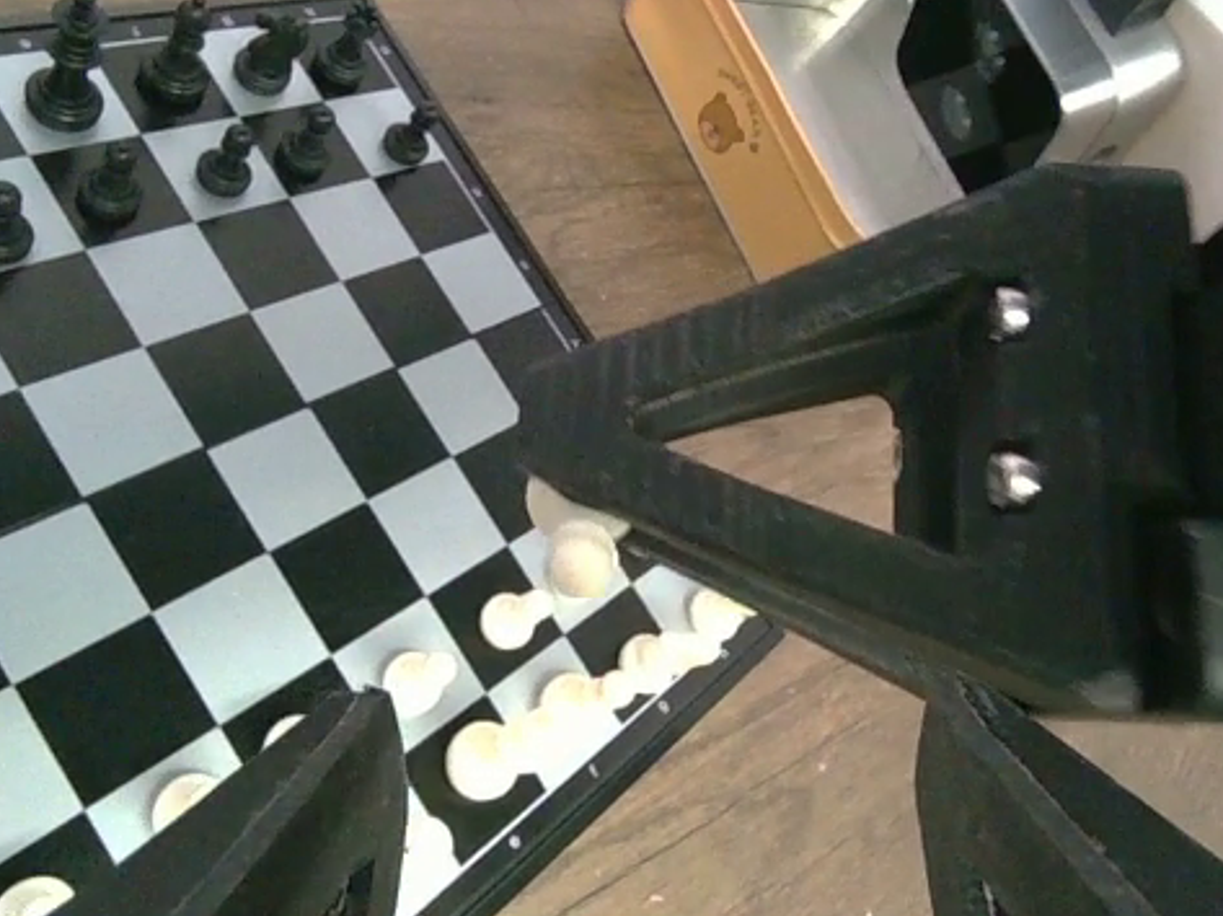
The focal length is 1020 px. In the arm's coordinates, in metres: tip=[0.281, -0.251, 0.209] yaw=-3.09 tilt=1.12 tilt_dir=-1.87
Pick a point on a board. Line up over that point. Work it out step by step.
Board: at (161, 474)
Going straight down, the gripper lands at: (200, 908)
Gap right in the image ≈ -0.031 m
Gap up in the image ≈ 0.098 m
Image right, in the arm's axes = (cos(yaw), sin(yaw)) = (cos(-3.09), sin(-3.09)) = (-0.999, -0.052)
Image up, in the arm's axes = (-sin(yaw), cos(yaw)) = (0.052, -0.999)
Move = gap right · image right + gap up · image up = -0.031 · (-0.999, -0.052) + 0.098 · (0.052, -0.999) = (0.036, -0.096) m
New position = tip + move = (0.281, -0.251) + (0.036, -0.096) = (0.317, -0.347) m
Length of the move = √(0.036² + (-0.096)²) = 0.103 m
Lined up before moving (within 0.02 m)? 0.103 ≥ 0.02, so no
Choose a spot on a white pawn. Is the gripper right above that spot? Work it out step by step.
White pawn: at (580, 549)
Going straight down, the gripper lands at: (200, 908)
Gap right in the image ≈ 0.006 m
Gap up in the image ≈ 0.031 m
Image right, in the arm's axes = (cos(yaw), sin(yaw)) = (cos(-3.09), sin(-3.09)) = (-0.999, -0.052)
Image up, in the arm's axes = (-sin(yaw), cos(yaw)) = (0.052, -0.999)
Move = gap right · image right + gap up · image up = 0.006 · (-0.999, -0.052) + 0.031 · (0.052, -0.999) = (-0.004, -0.031) m
New position = tip + move = (0.281, -0.251) + (-0.004, -0.031) = (0.277, -0.282) m
Length of the move = √((-0.004)² + (-0.031)²) = 0.031 m
Lined up (within 0.02 m)? 0.031 ≥ 0.02, so no
